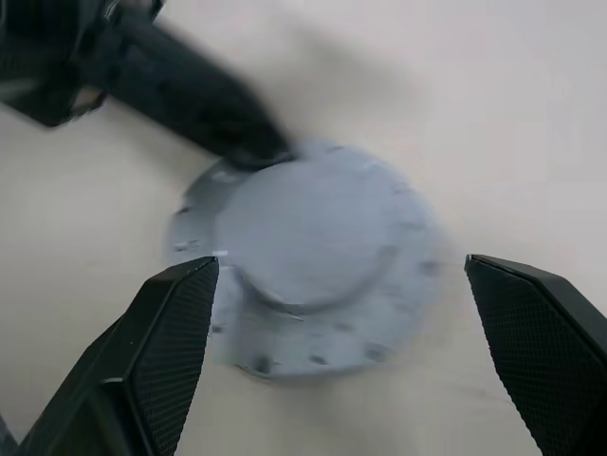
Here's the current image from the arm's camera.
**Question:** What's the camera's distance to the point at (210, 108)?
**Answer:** Around 12.9cm.

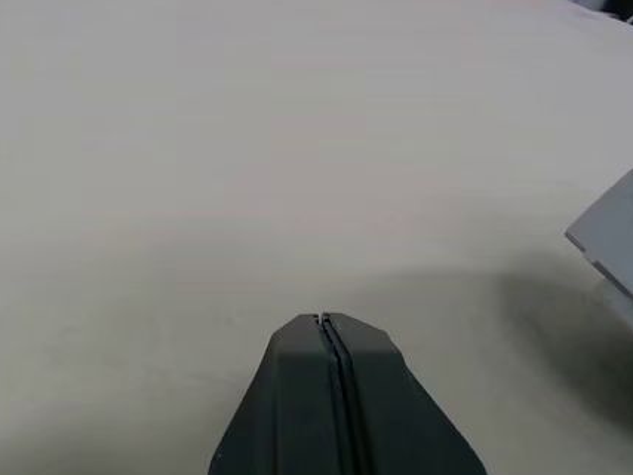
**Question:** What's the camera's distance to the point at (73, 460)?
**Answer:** Around 10.9cm.

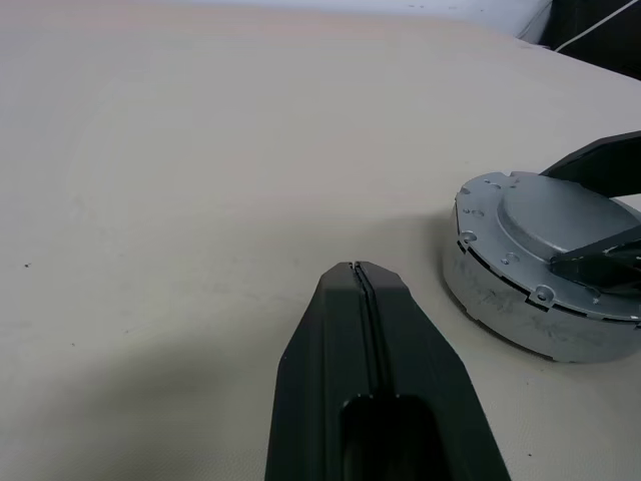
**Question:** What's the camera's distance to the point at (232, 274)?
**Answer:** Around 15.9cm.

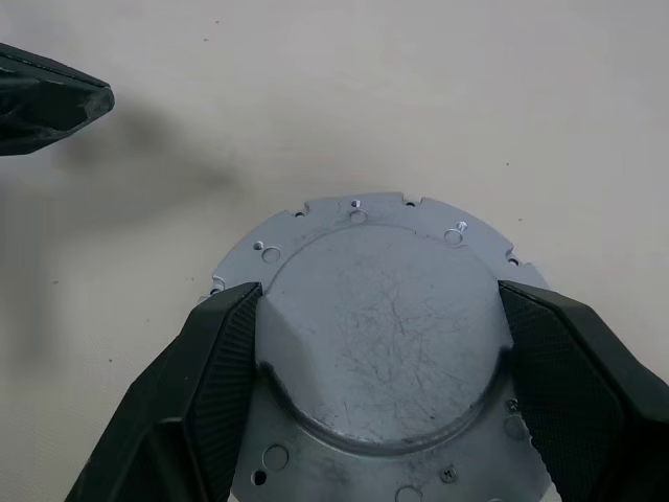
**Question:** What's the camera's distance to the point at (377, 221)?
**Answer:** Around 11.1cm.

